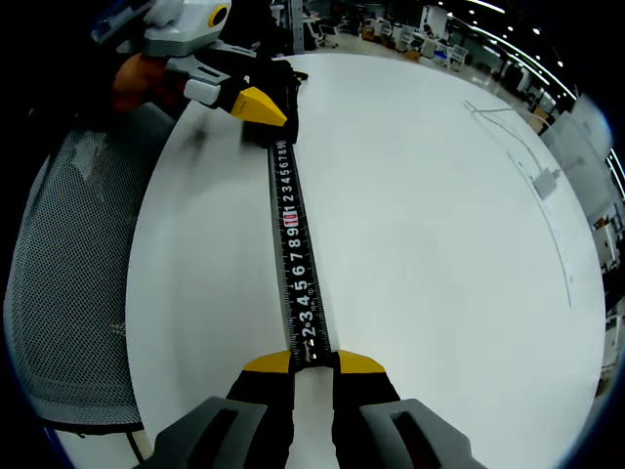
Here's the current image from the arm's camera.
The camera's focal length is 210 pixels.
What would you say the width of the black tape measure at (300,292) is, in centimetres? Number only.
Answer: 2.3
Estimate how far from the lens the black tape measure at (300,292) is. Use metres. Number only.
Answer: 0.119
